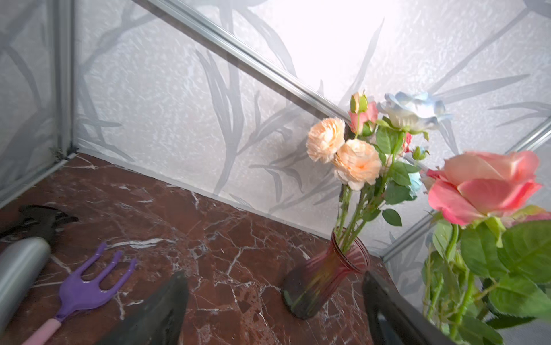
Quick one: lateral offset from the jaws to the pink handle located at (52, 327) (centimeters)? 30.0 to the left
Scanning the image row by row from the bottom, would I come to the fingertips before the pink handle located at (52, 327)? No.
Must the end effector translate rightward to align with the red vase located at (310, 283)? Yes.
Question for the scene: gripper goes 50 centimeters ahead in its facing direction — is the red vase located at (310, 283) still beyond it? No.
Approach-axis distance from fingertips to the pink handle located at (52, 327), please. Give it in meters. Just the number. 0.081
